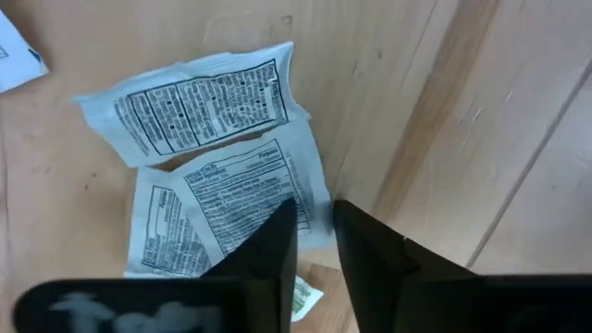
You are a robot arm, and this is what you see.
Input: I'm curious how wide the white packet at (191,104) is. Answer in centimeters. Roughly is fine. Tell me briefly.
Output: A grasp on the white packet at (191,104) requires a jaw opening of about 3 centimeters.
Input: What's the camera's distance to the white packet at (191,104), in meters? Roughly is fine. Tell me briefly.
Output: The range from the camera to the white packet at (191,104) is 0.10 meters.
